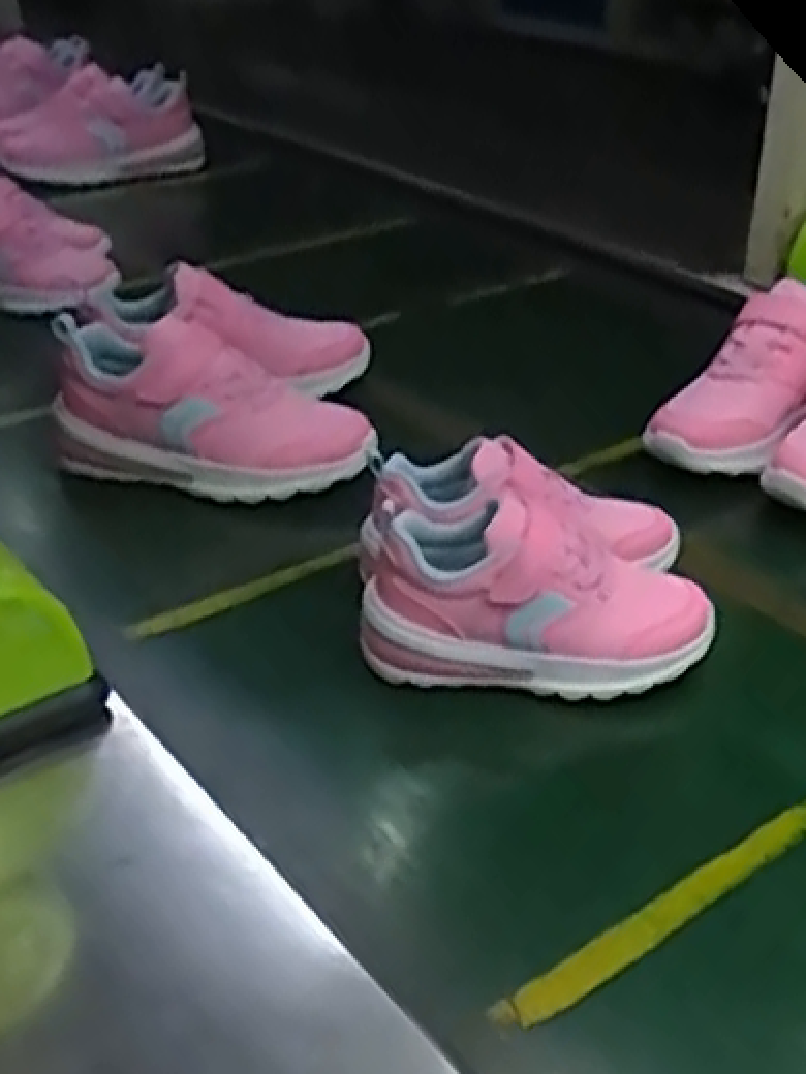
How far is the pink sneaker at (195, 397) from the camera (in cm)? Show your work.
Edge pixels: (59, 383), (377, 444)
True size parallel to the image plane ≈ 23.7 cm
Apparent size = √((377 − 59)² + (444 − 383)²) = 324 px
Focal length ≈ 1210 px
Distance = focal length × true size ÷ apparent size = 1210 × 23.7 ÷ 324 = 88.5 cm
